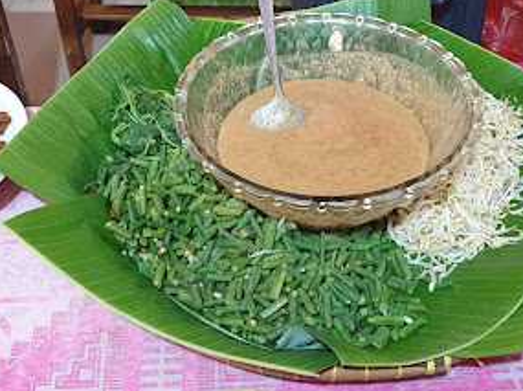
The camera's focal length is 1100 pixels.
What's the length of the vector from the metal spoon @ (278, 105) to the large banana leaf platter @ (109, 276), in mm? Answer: Best guess: 188 mm.
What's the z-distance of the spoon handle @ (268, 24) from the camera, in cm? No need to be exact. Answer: Looks like 84 cm.
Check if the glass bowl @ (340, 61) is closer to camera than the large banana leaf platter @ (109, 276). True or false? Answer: false
